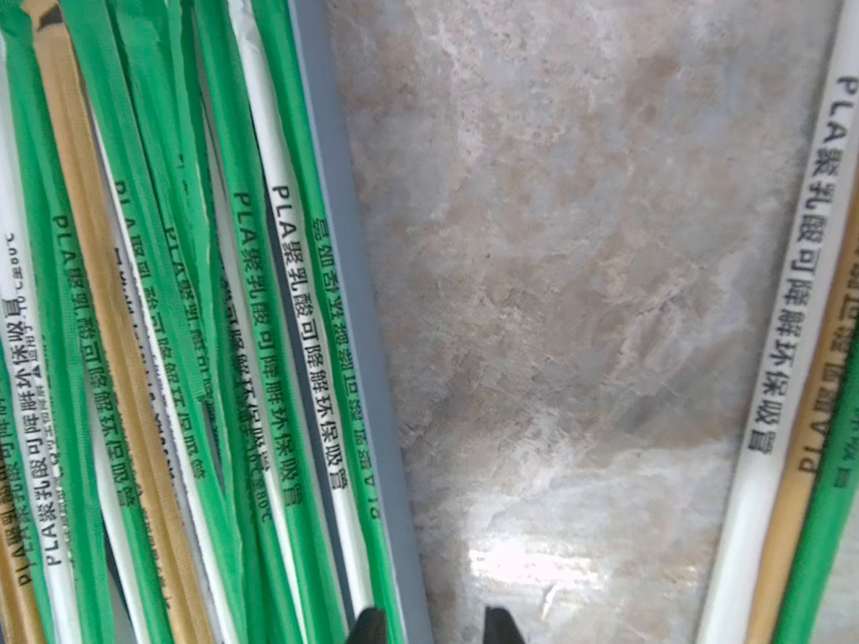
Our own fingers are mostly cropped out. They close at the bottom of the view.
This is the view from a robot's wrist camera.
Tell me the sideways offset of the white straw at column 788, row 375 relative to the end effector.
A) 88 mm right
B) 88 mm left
A
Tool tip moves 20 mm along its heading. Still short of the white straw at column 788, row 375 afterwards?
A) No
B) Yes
B
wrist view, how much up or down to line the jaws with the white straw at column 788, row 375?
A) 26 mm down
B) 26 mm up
B
